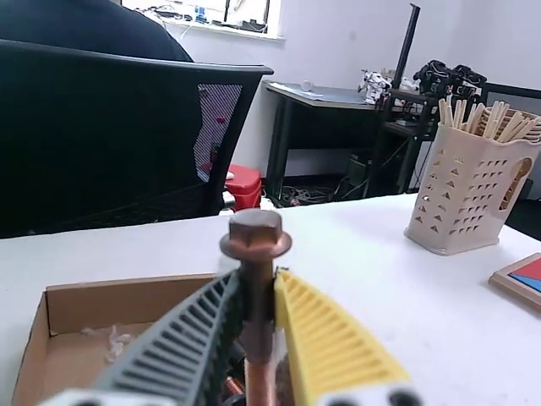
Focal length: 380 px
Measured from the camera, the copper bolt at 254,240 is 120 mm away.
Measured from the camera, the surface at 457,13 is 2347 mm away.
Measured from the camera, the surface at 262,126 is 2198 mm away.
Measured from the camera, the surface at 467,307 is 404 mm away.
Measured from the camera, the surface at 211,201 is 777 mm away.
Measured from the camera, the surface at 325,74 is 2281 mm away.
